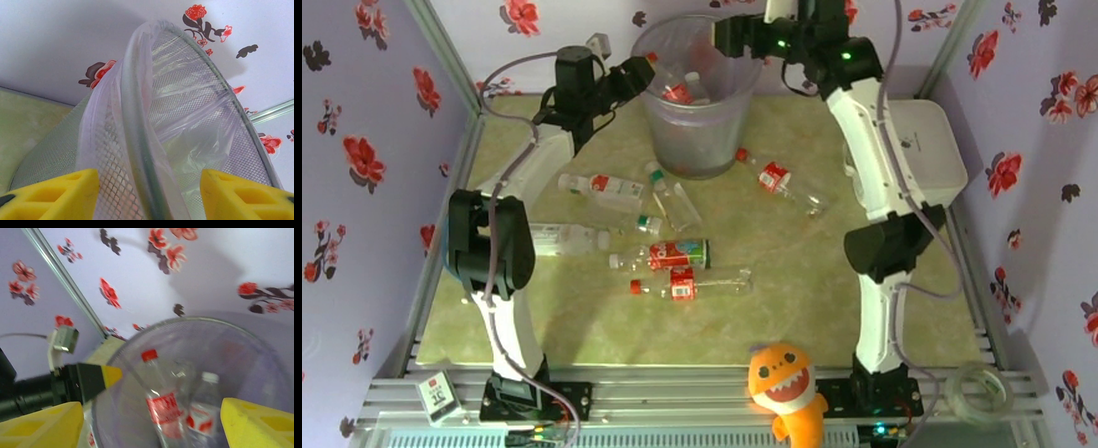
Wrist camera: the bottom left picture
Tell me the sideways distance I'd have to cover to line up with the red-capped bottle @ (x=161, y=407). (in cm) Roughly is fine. right: 2 cm
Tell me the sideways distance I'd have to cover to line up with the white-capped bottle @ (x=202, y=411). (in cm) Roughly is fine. right: 11 cm
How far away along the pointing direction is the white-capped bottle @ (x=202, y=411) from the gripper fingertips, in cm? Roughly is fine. 19 cm
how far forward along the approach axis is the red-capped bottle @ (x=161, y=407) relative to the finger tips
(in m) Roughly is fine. 0.16 m
